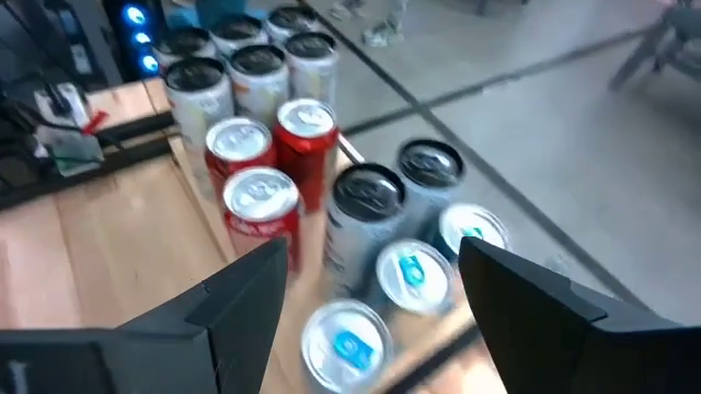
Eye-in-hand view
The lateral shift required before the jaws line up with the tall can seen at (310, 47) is 5.0 cm to the left.
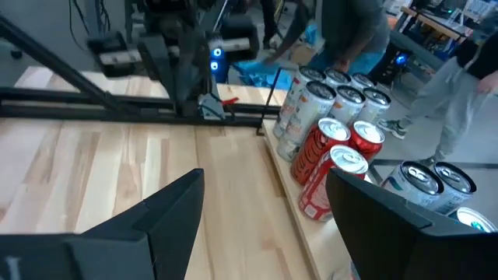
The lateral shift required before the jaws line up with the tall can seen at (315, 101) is 10.0 cm to the right.
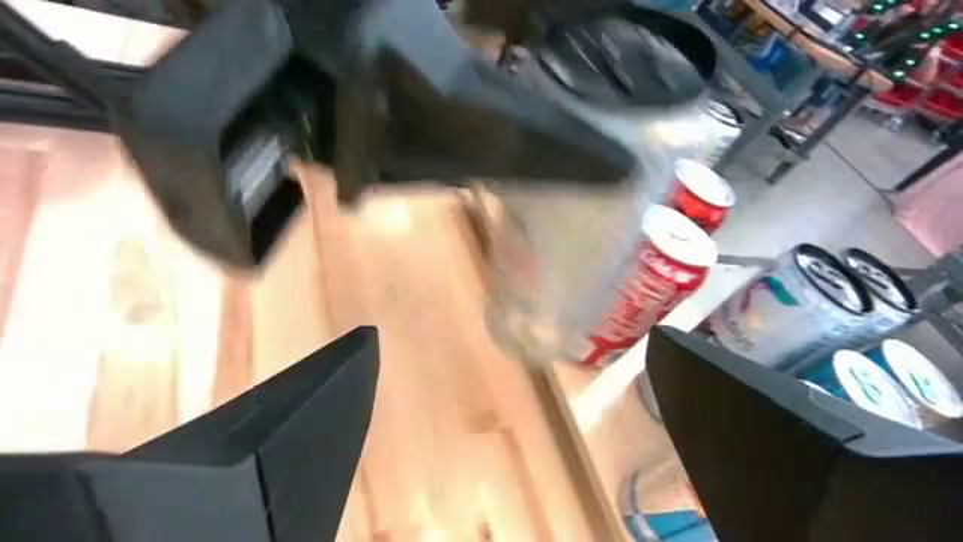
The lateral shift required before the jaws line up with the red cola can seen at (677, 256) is 11.1 cm to the right.
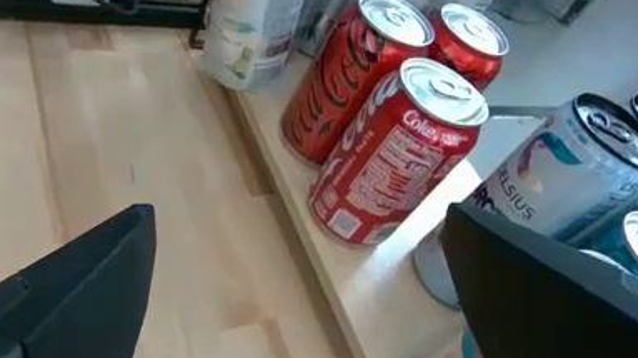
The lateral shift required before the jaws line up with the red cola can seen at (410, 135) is 7.1 cm to the right.
